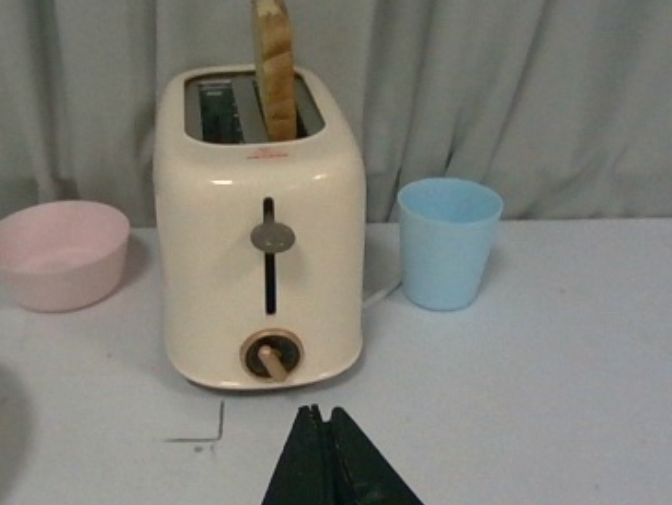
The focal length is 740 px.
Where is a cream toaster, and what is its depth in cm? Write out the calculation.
Pixel: (258, 216)
Opposite edges: (159, 233), (363, 220)
Size in pixels = √((363 - 159)² + (233 - 220)²) = 204 px
Real size ≈ 12.2 cm
Depth = focal length × real size / size in pixels = 740 × 12.2 / 204 = 44.3 cm
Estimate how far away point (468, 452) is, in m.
0.442
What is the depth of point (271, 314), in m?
0.442
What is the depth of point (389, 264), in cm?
62.1
